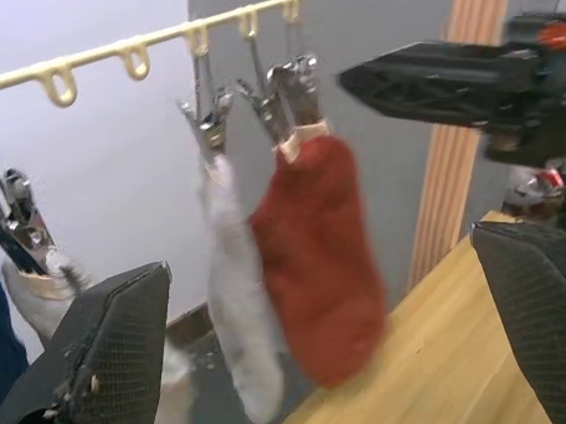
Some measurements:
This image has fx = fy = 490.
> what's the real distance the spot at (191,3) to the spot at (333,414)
approximately 923 mm
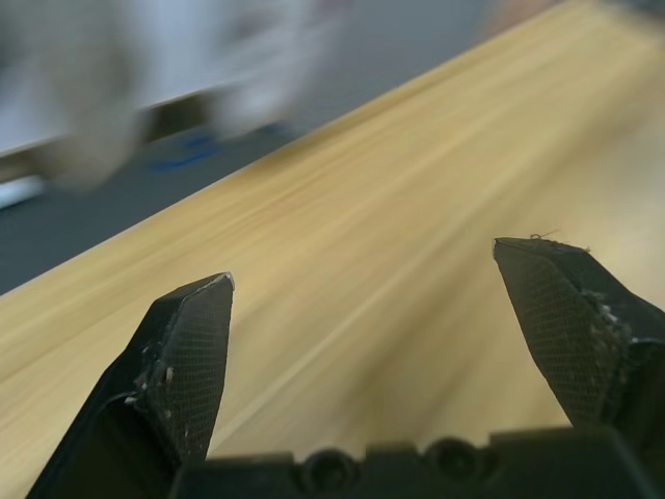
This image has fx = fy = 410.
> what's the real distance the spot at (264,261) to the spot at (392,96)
approximately 145 mm
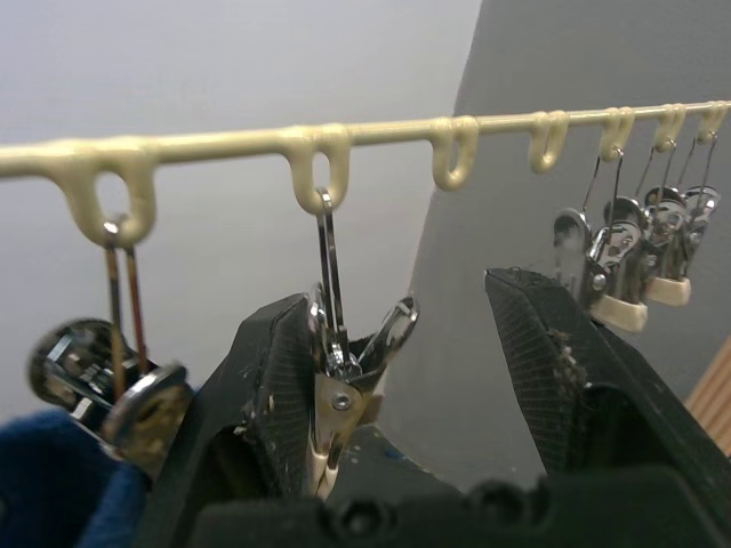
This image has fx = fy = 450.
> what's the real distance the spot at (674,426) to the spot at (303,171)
approximately 69 mm
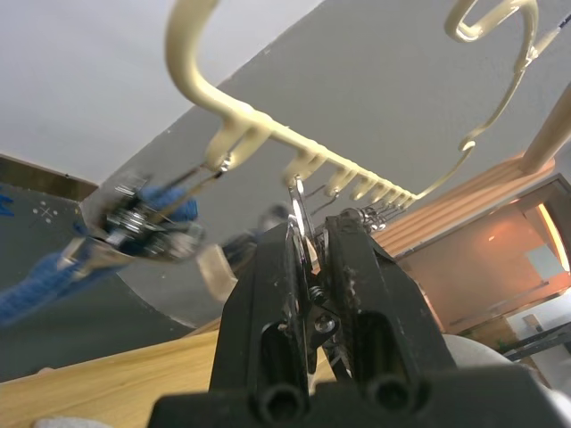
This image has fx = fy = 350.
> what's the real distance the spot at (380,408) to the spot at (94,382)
approximately 278 mm
